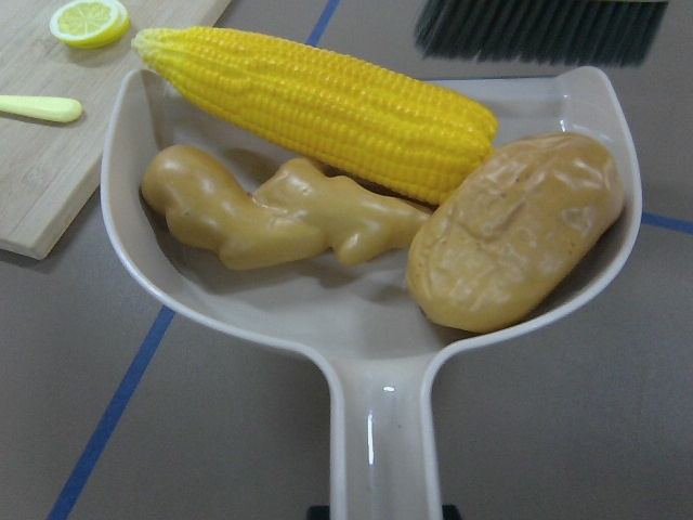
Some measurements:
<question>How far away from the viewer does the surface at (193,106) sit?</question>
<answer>22.3 cm</answer>
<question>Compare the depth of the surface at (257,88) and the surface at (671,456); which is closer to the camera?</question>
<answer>the surface at (257,88)</answer>
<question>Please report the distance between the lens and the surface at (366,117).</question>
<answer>19.5 cm</answer>
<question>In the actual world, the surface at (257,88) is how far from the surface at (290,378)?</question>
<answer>16.5 cm</answer>
